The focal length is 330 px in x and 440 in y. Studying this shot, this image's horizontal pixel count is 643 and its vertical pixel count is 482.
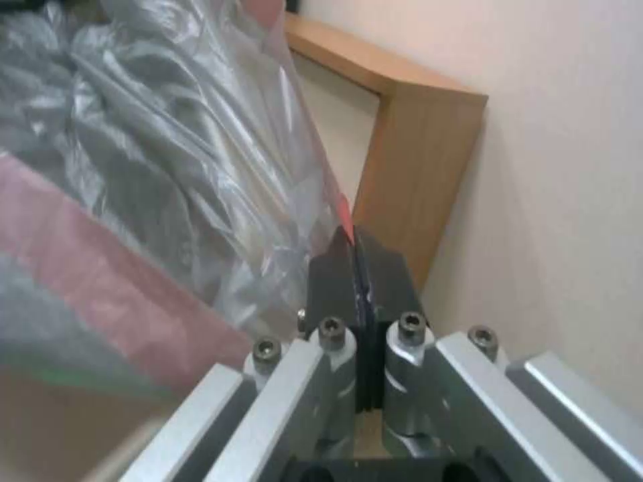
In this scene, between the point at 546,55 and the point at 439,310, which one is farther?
the point at 439,310

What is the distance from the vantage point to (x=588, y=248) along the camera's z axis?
1.577 feet

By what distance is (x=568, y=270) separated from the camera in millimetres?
502

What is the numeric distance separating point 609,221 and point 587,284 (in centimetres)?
7.6

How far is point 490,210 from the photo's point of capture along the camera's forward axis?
1.862 ft

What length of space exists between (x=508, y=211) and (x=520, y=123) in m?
0.11

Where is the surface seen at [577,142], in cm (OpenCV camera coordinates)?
(37.4, -10.7, 46.9)

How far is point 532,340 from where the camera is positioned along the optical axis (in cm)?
54.8

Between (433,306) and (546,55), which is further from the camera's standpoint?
(433,306)

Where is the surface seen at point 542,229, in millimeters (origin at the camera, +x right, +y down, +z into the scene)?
(355, -12, 518)

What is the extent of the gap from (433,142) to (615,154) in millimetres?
255

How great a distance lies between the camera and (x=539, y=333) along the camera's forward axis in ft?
1.77

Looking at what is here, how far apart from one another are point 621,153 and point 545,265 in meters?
0.15

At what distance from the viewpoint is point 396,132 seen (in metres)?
0.35

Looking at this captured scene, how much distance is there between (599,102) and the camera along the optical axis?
446 mm

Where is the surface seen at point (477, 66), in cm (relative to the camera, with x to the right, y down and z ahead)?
(26.2, -22.0, 54.3)

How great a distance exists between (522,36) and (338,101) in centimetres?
34.0

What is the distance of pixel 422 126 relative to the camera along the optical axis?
1.292ft

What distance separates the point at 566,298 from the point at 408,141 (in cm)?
34.9

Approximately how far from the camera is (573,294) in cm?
50.0

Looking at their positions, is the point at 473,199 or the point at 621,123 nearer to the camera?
the point at 621,123
